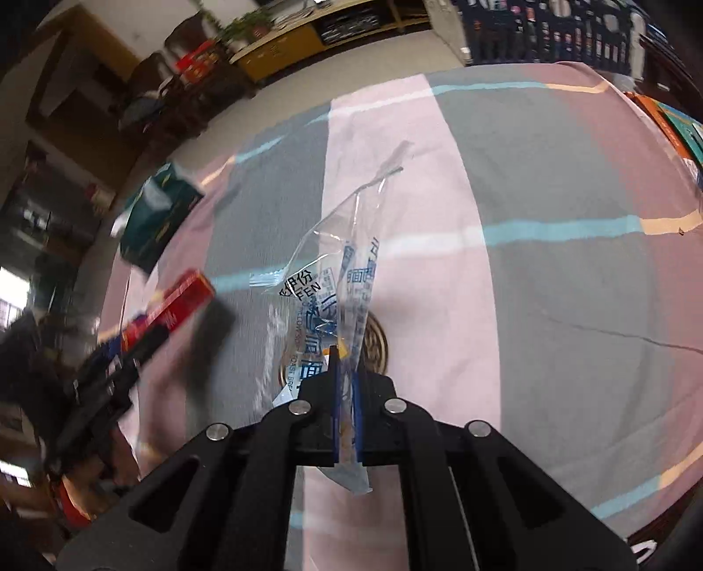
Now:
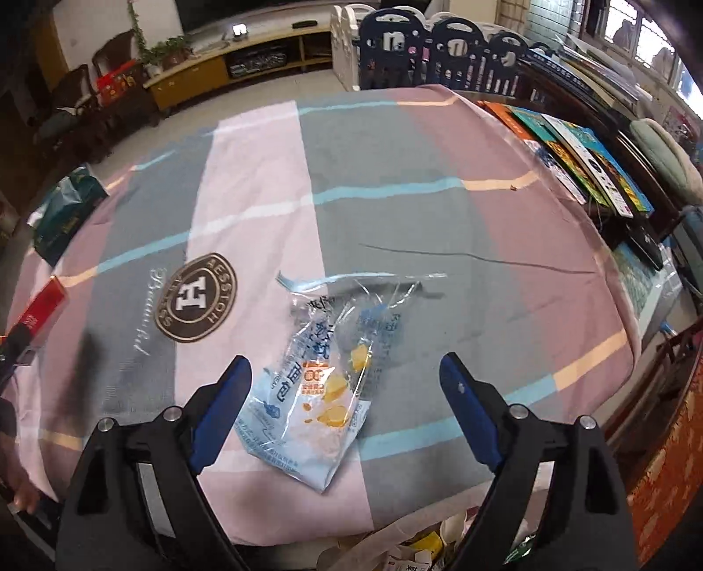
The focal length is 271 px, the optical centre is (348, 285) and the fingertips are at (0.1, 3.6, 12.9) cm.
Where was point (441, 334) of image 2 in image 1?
[596, 432]
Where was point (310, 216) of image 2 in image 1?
[484, 266]
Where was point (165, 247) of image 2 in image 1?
[287, 276]
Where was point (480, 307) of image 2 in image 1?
[636, 400]
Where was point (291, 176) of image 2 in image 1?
[448, 189]
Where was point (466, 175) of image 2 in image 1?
[643, 210]
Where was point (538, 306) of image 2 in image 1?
[680, 399]
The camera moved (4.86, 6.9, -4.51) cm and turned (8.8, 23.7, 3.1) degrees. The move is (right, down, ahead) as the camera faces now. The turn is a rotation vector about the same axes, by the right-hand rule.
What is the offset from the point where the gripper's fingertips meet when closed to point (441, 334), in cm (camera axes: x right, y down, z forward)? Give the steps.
Match in image 1: (596, 432)
Lens distortion: too large to triangulate
Depth by eye ≈ 17.9 cm
Right of the camera ≈ 6.5 cm
Down from the camera ≈ 3.4 cm
From the fingertips = (right, down, depth) − fingertips = (6.5, 3.4, 17.9) − (0.1, 3.6, 12.9) = (6.4, -0.2, 5.0) cm
Would closing now pinch that exact spot? no
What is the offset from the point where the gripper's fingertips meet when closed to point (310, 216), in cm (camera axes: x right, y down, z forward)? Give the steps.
Match in image 1: (484, 266)
Lens distortion: small
With the camera's turn undone = (484, 266) rotated by (-8.8, -23.7, -3.1) degrees = (362, 304)
Parallax in y = 304 − 216 = 88 px
Pixels from centre = 304 − 285 = 19 px
Depth = (focal length × move down − pixels from centre × move ahead) ÷ parallax = (271 × 6.9 − 19 × (-4.51)) ÷ 88 = (1869.9 − (-85.69)) ÷ 88 = 1955.59 ÷ 88 = 22.2 cm
Right of the camera = (x − centre x) × depth ÷ focal length = (310 − 348) × 22.2 ÷ 271 = -3.1 cm
Down from the camera = (y − centre y) × depth ÷ focal length = (216 − 285) × 22.2 ÷ 271 = -5.7 cm
From the fingertips = (right, down, depth) − fingertips = (-3.1, -5.7, 22.2) − (0.1, 3.6, 12.9) = (-3.2, -9.3, 9.3) cm
Would closing now pinch that exact spot? no
